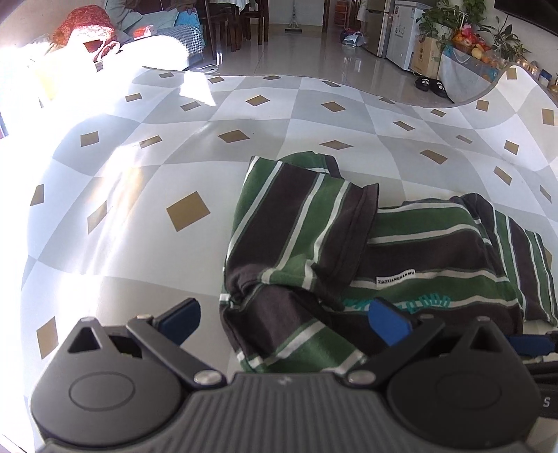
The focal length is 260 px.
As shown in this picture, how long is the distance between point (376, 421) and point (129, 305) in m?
0.230

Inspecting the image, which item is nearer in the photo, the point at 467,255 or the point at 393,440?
the point at 393,440

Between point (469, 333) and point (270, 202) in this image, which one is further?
point (270, 202)

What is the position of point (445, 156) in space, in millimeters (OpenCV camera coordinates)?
(281, -146, 375)

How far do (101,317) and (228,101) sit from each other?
1.709ft

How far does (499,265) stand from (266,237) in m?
0.274

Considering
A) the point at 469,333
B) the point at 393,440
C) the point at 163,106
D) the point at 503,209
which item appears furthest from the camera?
the point at 163,106

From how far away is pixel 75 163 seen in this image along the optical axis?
0.360 m

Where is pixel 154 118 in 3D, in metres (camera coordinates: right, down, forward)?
(-0.295, -0.275, 0.488)

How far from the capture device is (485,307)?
0.192 metres

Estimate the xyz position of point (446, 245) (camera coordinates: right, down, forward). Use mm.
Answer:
(159, 5, 222)

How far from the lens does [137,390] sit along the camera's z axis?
0.162 feet

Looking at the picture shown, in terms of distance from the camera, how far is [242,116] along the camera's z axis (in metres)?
0.479

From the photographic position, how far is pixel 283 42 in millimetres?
2490

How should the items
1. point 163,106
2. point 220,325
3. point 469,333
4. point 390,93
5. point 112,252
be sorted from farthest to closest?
point 390,93 > point 163,106 > point 112,252 > point 220,325 > point 469,333

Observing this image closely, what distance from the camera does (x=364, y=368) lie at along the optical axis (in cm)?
6.3

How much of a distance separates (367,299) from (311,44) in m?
3.445

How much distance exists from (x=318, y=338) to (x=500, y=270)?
239mm

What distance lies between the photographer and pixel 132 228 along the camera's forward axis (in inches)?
10.42

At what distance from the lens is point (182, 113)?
0.511m

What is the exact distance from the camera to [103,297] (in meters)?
0.214

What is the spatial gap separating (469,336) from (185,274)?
0.222 m

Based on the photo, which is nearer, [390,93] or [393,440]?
[393,440]
